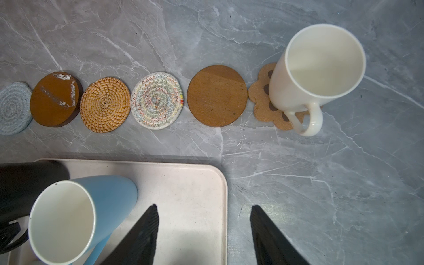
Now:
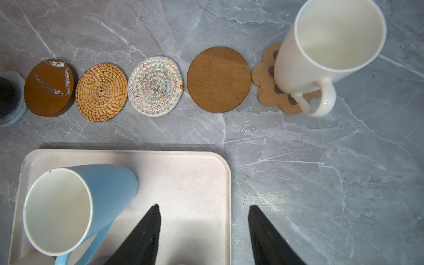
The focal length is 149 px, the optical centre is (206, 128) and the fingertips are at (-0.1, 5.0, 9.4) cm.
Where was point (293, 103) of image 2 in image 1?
[286, 120]
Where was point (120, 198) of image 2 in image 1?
[120, 209]
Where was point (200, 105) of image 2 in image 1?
[199, 120]
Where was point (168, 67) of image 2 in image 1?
[169, 82]
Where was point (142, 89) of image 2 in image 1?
[145, 103]
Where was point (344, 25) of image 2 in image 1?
[329, 53]
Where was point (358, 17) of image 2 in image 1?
[342, 48]
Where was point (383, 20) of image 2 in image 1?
[363, 52]
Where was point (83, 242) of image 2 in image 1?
[85, 253]
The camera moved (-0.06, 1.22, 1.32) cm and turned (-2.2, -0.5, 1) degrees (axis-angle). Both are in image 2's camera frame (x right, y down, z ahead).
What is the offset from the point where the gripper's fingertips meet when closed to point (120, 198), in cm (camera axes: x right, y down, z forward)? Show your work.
Match in image 1: (120, 209)
Lens distortion: small
With the camera's turn undone = (120, 209) rotated by (2.2, 0.5, -1) degrees = (125, 203)
Parallax in x = 125 − 120 = 5 px, too small to triangulate
Estimated depth ≈ 20.3 cm
Right of the camera ≈ -11.8 cm
Down from the camera ≈ 9.0 cm
From the fingertips = (right, down, depth) − fingertips = (-11.8, 9.0, 20.3) − (-0.1, 5.0, 9.4) = (-11.7, 4.0, 10.9) cm
Would closing now pinch that exact spot? no
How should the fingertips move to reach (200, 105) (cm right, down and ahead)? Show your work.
Match in image 1: (199, 120)
Lens distortion: small
With the camera's turn undone = (199, 120) rotated by (2.2, 0.5, -1) degrees = (200, 114)
Parallax in y = 114 − 105 = 9 px, too small to triangulate
Estimated depth ≈ 25.3 cm
Right of the camera ≈ -1.0 cm
Down from the camera ≈ -3.5 cm
From the fingertips = (right, down, depth) − fingertips = (-1.0, -3.5, 25.3) − (-0.1, 5.0, 9.4) = (-0.9, -8.5, 15.9) cm
Would closing now pinch that exact spot? no
